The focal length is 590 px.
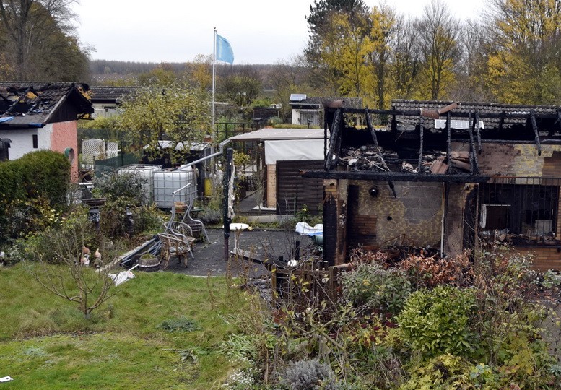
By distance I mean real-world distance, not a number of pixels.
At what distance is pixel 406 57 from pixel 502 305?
1266 inches

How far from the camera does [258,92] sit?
49.6 metres

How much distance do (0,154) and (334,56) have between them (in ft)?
81.0

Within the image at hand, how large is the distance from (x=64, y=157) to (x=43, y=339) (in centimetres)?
869

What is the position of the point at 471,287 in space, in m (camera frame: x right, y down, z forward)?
(2.78, 1.34, 8.54)

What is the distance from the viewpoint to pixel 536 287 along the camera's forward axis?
29.5 feet

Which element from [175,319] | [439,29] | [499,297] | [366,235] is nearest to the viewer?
[499,297]

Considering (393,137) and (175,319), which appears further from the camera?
(393,137)

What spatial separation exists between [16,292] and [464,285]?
856 cm

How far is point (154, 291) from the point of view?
12396mm

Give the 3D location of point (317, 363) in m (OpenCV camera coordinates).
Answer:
(0.50, 2.27, 7.97)

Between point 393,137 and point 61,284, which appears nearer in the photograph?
point 61,284

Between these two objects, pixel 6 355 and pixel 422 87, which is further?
pixel 422 87

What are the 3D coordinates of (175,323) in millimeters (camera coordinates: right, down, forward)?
(-1828, 2253, 10429)

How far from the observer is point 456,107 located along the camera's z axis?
13752mm

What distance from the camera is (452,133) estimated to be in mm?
14463

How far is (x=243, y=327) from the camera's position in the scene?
9.38 metres

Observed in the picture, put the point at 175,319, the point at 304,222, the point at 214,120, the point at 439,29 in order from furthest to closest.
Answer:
the point at 439,29 > the point at 214,120 > the point at 304,222 > the point at 175,319

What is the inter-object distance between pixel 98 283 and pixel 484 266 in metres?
7.84

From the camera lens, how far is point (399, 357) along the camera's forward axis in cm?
834

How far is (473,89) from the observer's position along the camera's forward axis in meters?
38.5

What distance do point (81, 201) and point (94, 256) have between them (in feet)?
11.6

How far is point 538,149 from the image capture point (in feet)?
40.2
